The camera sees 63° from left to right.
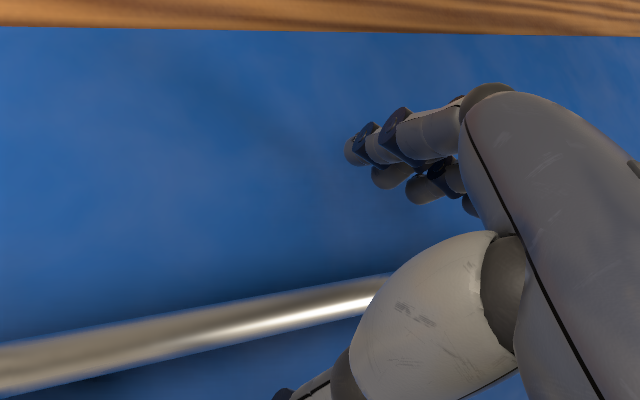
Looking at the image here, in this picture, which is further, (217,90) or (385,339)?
(217,90)

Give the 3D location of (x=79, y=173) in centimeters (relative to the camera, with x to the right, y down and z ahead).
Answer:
(-8.6, -0.9, 18.7)

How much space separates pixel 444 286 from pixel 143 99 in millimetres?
156

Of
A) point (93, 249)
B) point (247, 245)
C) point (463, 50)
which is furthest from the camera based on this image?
point (463, 50)

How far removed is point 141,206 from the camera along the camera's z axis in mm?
195

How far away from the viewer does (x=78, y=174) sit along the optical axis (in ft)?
0.613

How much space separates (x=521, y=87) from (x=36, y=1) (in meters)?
0.297

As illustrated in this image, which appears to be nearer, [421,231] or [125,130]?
[125,130]

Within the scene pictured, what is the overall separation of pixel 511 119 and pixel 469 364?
0.178ft

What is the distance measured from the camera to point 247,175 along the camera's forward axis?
224 mm

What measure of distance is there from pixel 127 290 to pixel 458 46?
0.256 m

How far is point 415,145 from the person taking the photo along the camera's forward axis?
0.544 ft

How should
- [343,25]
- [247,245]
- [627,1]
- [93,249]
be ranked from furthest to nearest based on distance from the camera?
[627,1] → [343,25] → [247,245] → [93,249]

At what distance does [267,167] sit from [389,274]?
72 mm

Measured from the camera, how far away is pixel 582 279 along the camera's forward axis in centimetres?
8.0

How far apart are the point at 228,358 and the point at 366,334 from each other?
0.326ft

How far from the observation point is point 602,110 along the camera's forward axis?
0.418m

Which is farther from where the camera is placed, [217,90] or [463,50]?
[463,50]

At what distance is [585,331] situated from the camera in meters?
0.075

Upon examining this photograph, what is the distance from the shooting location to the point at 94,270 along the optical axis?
0.180 metres

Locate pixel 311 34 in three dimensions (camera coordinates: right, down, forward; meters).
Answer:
(-0.004, -0.086, 0.269)

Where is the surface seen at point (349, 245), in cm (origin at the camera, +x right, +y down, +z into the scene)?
(1.4, 2.1, 24.2)

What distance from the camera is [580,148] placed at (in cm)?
10.2
